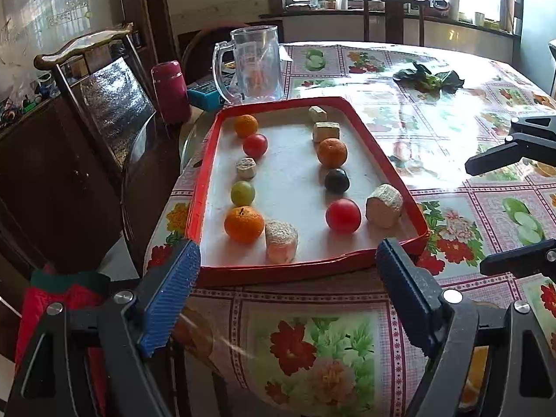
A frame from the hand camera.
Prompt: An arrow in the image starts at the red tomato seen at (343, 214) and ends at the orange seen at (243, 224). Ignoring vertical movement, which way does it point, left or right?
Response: left

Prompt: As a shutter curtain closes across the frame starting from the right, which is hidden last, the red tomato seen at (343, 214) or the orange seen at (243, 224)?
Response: the orange

